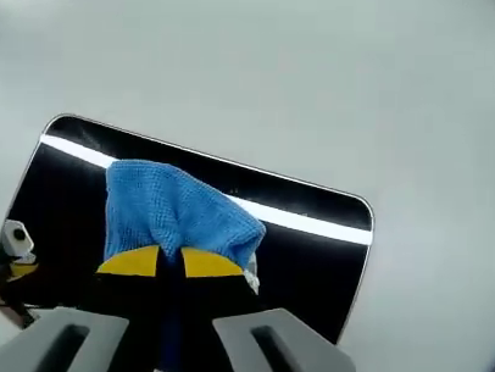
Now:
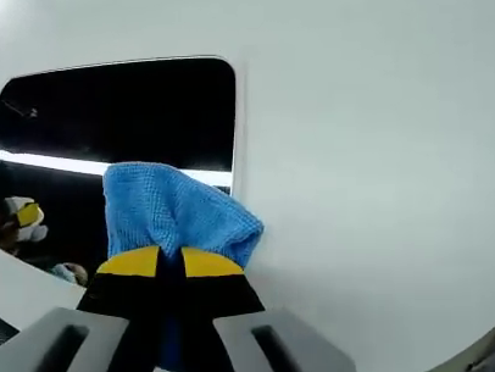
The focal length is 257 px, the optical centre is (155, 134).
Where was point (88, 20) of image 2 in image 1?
[187, 64]
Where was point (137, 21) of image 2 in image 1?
[263, 99]
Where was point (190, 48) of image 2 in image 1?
[327, 172]
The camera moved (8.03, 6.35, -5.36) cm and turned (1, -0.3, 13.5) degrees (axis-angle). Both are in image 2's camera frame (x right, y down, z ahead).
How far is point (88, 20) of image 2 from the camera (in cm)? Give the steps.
In image 1: (187, 64)
Lens distortion: too large to triangulate
Estimated depth: about 23.7 cm
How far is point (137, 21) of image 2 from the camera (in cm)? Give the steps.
In image 1: (263, 99)
Lens distortion: too large to triangulate
Estimated depth: about 21.1 cm
